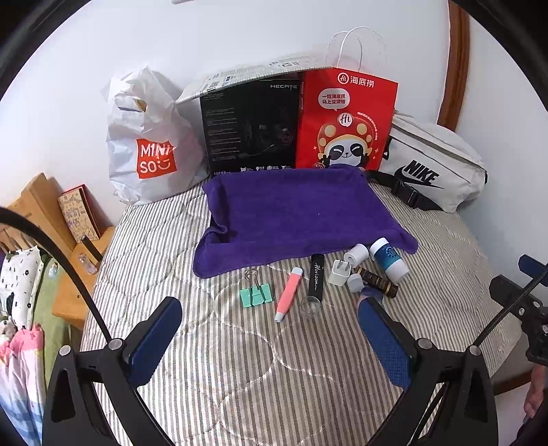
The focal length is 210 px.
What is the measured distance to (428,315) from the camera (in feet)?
0.816

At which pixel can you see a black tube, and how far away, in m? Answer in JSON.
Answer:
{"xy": [317, 280], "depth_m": 0.294}

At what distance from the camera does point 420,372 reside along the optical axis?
0.047 metres

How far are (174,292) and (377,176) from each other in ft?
1.730

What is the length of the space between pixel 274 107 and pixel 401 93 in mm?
416

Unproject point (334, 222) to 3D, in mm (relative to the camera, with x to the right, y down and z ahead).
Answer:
(122, -28, 383)

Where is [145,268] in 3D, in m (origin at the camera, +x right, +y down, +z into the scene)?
(-0.217, 0.055, 0.319)

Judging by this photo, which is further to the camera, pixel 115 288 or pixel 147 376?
pixel 115 288

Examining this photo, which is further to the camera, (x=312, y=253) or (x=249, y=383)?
(x=312, y=253)

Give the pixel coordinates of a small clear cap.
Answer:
(310, 305)

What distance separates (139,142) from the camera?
32.9 cm

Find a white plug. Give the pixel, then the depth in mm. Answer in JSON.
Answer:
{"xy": [340, 273], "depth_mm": 283}

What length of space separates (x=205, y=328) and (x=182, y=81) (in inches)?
21.05

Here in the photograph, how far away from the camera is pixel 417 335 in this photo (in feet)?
0.757

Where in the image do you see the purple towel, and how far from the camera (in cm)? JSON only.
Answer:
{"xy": [301, 213], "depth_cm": 39.9}

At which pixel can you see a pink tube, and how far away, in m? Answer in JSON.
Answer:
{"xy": [288, 294], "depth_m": 0.280}

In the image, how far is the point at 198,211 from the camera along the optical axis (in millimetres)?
416

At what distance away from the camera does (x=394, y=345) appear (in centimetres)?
6.6

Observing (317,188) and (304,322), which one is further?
(317,188)

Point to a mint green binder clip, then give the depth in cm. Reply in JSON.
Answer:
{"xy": [256, 292], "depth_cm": 27.8}

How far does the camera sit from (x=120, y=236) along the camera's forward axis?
370mm

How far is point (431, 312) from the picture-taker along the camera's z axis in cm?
25.1

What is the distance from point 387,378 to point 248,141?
1.659 feet
